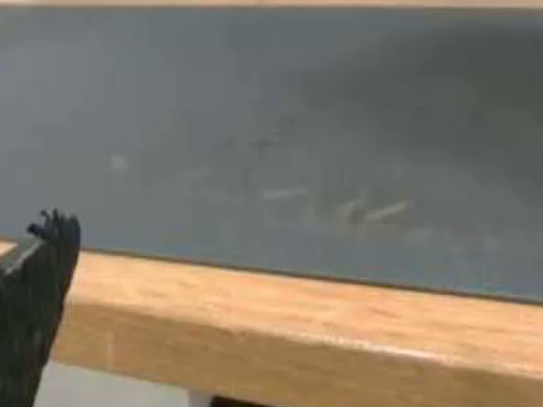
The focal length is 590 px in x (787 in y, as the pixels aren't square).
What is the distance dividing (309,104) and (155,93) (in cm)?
10.1

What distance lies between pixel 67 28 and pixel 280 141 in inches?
12.69

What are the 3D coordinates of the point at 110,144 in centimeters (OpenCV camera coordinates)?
(-8.4, -2.3, 31.4)

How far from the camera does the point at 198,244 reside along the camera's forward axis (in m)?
0.227

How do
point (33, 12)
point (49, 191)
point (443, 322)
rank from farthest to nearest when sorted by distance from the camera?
point (33, 12) > point (49, 191) > point (443, 322)

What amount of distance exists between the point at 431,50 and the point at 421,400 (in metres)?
0.293

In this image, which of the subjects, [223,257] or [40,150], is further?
[40,150]

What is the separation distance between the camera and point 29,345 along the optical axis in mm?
106

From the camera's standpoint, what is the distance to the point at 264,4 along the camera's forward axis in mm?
628

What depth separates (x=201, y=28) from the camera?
0.519m

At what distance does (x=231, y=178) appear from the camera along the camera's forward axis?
0.272m

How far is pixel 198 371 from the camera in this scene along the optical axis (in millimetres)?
197

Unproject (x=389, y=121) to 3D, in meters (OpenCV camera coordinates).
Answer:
(0.064, -0.033, 0.321)

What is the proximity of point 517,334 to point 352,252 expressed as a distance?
0.203 ft

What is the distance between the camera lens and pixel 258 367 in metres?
0.189

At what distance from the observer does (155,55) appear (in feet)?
1.508

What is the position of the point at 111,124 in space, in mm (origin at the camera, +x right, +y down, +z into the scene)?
(-90, -33, 339)

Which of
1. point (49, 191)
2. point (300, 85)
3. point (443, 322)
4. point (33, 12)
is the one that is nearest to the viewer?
point (443, 322)

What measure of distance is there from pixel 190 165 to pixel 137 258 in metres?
0.072

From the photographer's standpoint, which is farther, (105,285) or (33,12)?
(33,12)

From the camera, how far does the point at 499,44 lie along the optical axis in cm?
43.1

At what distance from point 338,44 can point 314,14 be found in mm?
93

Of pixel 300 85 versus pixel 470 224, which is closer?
pixel 470 224
